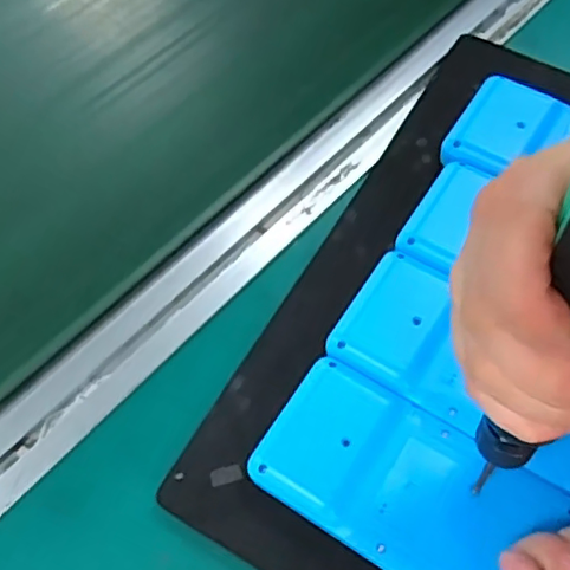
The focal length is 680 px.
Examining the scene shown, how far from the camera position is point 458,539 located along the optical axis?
28.6cm

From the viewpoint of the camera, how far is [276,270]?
0.384m

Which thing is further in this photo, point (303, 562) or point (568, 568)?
point (303, 562)

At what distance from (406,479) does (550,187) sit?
0.187 metres

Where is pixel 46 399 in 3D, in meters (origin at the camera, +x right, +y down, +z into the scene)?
(-0.127, 0.061, 0.368)

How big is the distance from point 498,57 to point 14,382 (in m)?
0.360

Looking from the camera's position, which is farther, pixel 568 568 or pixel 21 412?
pixel 21 412

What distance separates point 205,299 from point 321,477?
0.437 ft

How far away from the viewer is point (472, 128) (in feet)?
1.280

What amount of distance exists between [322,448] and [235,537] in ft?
0.186

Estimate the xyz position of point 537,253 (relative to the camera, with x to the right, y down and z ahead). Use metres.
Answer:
(0.055, -0.007, 0.146)

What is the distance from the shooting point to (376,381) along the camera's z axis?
325 mm

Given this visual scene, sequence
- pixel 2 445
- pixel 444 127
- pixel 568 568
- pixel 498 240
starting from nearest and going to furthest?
pixel 498 240 → pixel 568 568 → pixel 2 445 → pixel 444 127

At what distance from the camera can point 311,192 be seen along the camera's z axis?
414mm

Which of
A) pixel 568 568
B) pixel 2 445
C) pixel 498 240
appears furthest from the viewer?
pixel 2 445

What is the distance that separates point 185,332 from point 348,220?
0.369 feet

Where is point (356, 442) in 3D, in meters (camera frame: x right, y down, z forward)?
(0.033, 0.072, 0.309)

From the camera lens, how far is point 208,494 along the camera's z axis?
319 mm

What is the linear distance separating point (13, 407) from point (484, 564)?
24.8cm

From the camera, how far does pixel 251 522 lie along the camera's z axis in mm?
310

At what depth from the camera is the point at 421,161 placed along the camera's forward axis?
0.401 metres

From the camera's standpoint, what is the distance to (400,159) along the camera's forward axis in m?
0.402
